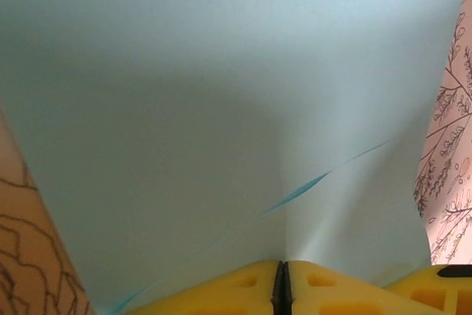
Q: Give a pixel on any sheet, and its distance along the optical axis in cm. Answer 'unknown' if you can't see it.
A: (199, 73), 6.2 cm
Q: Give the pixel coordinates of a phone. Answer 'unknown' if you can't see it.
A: unknown
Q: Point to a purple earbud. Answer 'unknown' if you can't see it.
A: unknown
